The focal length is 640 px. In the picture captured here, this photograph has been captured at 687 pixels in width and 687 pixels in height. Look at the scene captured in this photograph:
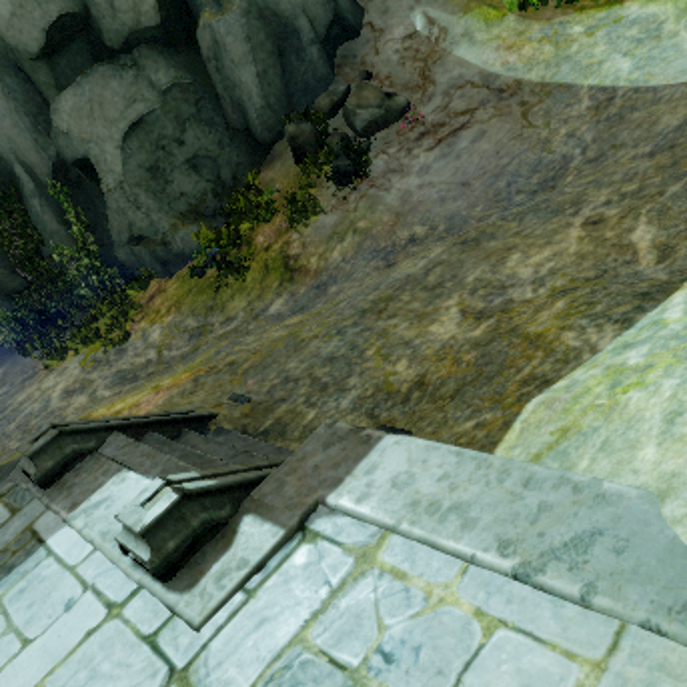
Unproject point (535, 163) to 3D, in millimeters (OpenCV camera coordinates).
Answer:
(3515, -3138, 11944)

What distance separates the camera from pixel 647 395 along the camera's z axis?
143 inches

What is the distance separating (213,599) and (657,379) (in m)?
3.04

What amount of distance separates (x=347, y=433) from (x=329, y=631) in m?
1.76

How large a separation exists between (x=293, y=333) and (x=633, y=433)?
6930 millimetres

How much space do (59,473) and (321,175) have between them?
9855 millimetres

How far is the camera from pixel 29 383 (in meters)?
16.9

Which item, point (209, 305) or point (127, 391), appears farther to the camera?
point (209, 305)

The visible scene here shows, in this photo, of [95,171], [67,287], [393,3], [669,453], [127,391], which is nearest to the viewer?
[669,453]

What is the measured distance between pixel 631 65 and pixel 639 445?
442 inches

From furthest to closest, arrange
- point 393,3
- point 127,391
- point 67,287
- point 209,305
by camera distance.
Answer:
point 67,287
point 393,3
point 209,305
point 127,391

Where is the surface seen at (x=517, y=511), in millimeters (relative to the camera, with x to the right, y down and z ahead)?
(933, 902, 3239)

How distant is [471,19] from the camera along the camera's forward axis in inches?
614

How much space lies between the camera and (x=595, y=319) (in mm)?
5614

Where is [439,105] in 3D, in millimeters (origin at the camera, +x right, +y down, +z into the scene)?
(2119, -4867, 14434)

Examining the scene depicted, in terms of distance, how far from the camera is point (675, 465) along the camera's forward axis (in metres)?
2.93

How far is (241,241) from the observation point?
574 inches

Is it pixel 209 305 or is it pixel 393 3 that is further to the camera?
pixel 393 3

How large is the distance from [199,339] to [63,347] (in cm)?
466

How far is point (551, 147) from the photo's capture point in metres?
12.0

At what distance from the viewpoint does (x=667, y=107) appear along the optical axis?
10.5m

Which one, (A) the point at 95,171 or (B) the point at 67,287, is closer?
(A) the point at 95,171

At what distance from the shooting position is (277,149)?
16768 millimetres
